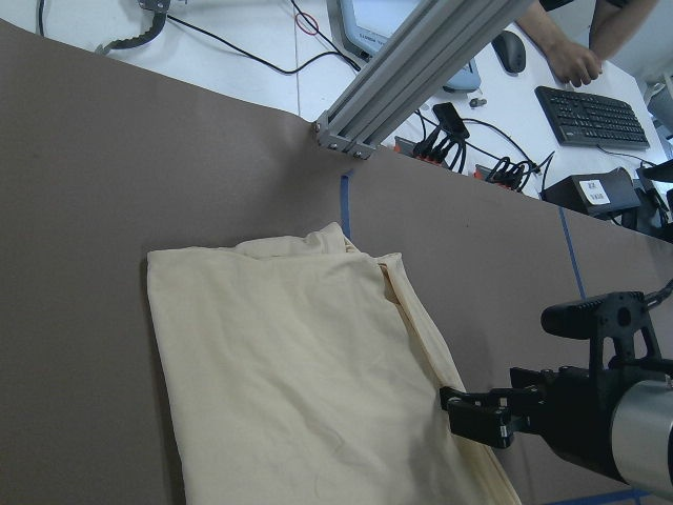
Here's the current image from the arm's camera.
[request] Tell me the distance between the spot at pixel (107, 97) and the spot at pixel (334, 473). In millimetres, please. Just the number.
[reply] 366
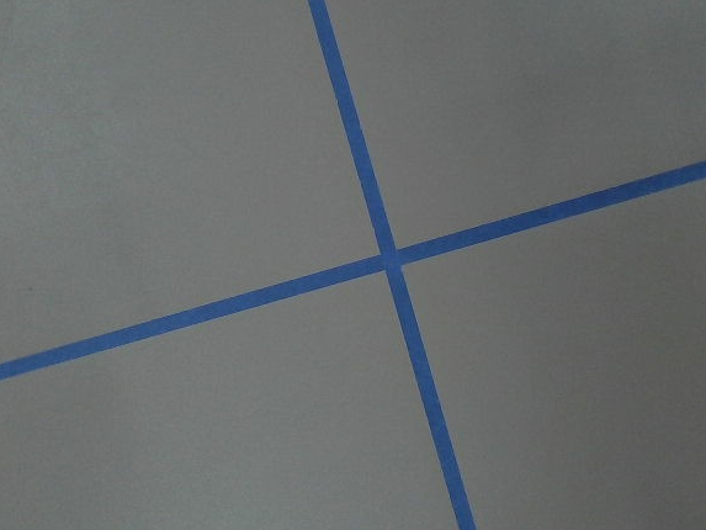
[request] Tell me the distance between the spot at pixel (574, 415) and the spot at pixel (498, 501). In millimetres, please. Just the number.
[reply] 68
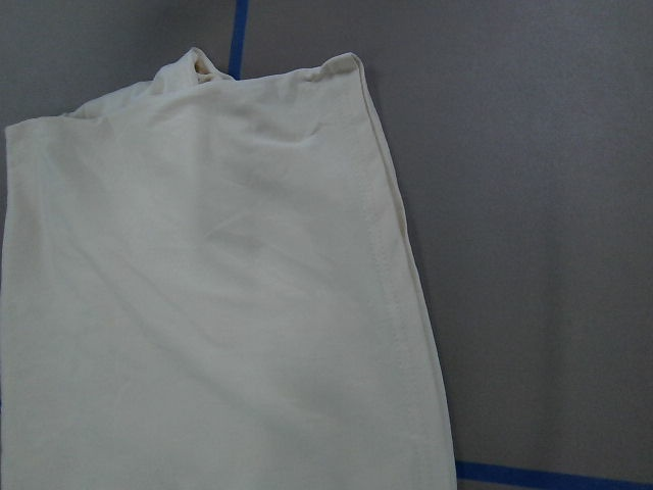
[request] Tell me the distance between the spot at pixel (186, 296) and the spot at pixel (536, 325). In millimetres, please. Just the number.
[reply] 229
